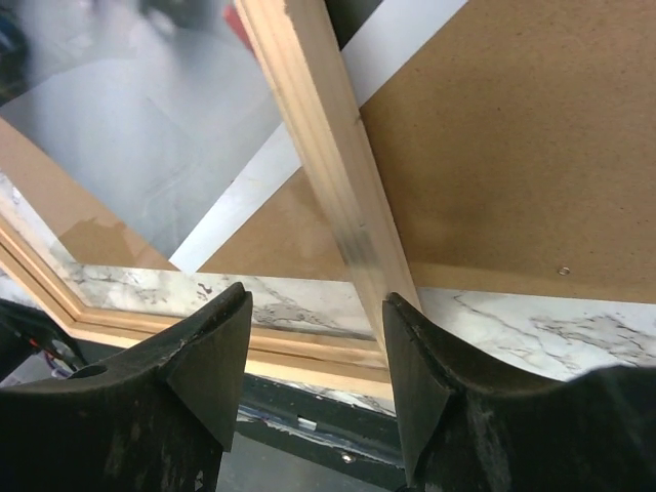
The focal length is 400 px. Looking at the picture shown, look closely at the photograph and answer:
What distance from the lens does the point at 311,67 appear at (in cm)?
11.2

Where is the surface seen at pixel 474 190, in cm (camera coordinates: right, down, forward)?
(4.7, -1.9, 13.2)

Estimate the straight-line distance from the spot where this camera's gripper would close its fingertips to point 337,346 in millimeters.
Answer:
85

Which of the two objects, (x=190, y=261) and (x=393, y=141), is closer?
(x=393, y=141)

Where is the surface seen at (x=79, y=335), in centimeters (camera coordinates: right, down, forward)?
(-22.2, 7.7, 35.1)

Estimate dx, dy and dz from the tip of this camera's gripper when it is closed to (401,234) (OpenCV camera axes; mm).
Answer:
(33, -25, 7)

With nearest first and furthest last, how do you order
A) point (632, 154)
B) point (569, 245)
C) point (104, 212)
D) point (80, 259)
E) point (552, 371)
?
1. point (632, 154)
2. point (569, 245)
3. point (552, 371)
4. point (104, 212)
5. point (80, 259)

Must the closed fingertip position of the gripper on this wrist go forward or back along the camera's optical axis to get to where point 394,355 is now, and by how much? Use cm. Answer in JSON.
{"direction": "back", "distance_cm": 2.5}

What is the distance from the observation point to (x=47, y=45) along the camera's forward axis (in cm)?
16.6

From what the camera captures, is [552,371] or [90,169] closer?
[552,371]

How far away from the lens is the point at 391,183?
0.14 m

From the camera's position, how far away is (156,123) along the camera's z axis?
0.17 m

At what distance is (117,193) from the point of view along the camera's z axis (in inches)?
8.41

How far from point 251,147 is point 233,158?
12 mm

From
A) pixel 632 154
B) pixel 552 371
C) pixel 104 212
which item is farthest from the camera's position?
pixel 104 212

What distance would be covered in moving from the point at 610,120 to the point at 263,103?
4.18 inches

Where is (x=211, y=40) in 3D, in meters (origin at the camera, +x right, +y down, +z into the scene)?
(-0.041, -0.071, 0.135)

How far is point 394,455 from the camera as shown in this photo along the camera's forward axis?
294 mm

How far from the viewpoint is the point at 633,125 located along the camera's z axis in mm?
103

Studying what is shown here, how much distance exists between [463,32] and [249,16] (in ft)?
0.19

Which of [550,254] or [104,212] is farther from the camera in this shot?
[104,212]

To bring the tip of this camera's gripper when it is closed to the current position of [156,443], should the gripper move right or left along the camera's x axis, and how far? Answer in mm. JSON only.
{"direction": "left", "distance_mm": 27}

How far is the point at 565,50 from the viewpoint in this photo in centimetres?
9.9

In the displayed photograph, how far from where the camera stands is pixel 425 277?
0.17 meters

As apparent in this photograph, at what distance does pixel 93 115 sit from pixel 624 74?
200 millimetres

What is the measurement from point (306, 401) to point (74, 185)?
0.21m

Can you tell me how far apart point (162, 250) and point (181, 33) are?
0.425 ft
